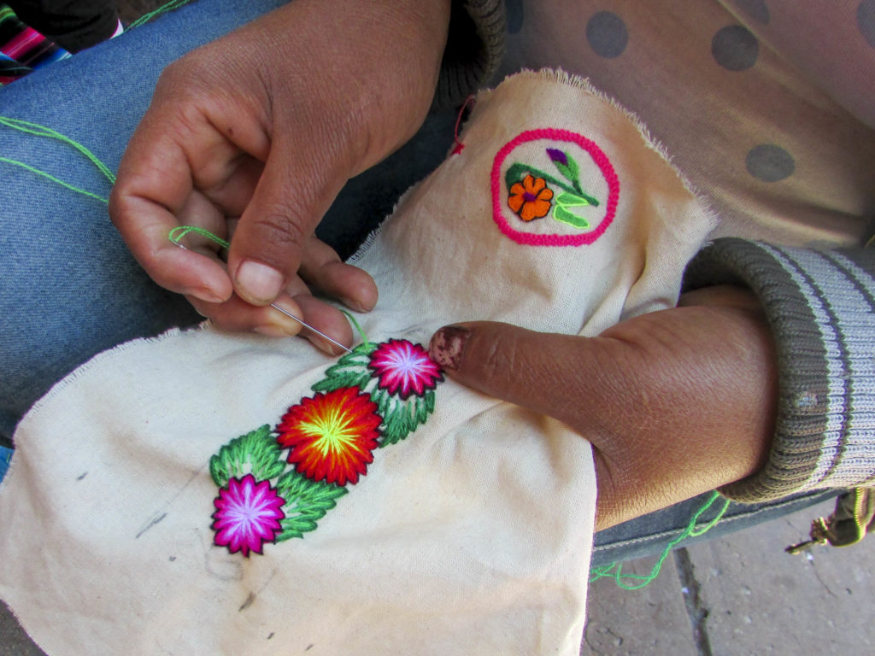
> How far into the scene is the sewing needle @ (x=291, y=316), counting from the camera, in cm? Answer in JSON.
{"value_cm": 22.4}
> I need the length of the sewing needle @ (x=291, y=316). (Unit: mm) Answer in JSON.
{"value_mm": 58}
